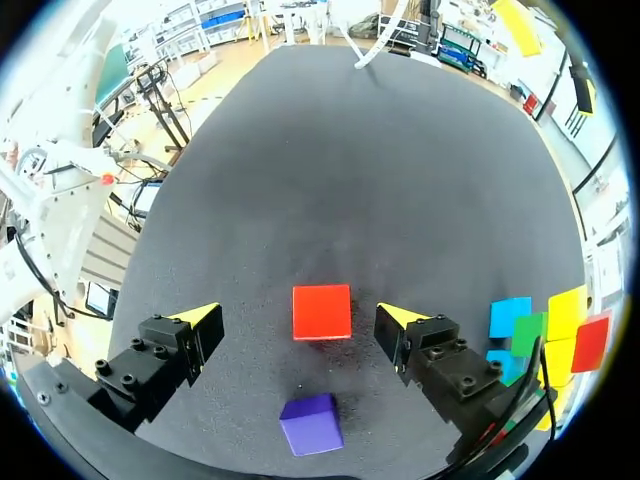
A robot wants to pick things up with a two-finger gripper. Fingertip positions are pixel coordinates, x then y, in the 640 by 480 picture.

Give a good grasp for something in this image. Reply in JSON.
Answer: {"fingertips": [[280, 313], [363, 311]]}

